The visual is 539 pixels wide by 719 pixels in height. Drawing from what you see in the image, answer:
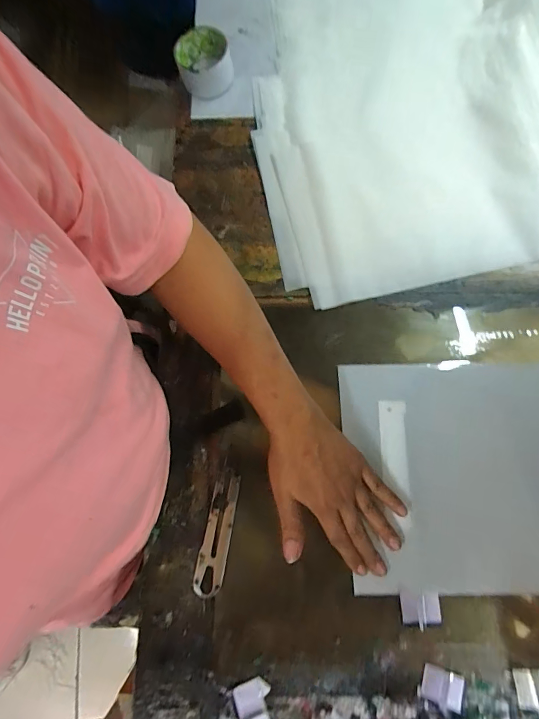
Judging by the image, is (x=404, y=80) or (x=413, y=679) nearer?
(x=413, y=679)

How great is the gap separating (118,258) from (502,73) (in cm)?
57.7

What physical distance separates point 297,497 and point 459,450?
21.5 cm

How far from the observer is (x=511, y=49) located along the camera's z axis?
1.726 feet

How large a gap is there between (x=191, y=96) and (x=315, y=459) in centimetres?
57.5

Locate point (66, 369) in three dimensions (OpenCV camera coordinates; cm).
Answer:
(-14.3, 0.7, 26.6)

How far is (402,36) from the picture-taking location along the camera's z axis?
594 mm

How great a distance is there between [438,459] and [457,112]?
464 mm

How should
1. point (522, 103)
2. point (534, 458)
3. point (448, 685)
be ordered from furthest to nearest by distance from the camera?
1. point (522, 103)
2. point (534, 458)
3. point (448, 685)

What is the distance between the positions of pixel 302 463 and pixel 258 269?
26.9 cm

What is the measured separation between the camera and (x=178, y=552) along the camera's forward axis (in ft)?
1.369

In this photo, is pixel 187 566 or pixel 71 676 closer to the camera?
pixel 187 566

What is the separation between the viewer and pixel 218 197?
21.59 inches

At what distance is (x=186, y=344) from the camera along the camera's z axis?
0.506 meters

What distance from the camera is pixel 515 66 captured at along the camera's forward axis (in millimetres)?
519

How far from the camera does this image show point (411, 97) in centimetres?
54.6

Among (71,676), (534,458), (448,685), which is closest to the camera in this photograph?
(448,685)

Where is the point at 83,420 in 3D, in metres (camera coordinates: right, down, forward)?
(-0.140, 0.046, 0.286)

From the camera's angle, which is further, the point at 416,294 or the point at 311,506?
the point at 416,294

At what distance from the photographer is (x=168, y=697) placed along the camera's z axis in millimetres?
380

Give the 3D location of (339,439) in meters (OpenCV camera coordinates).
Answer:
(0.073, 0.083, 0.395)

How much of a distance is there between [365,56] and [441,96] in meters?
0.142

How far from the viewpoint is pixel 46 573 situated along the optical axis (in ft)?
0.809
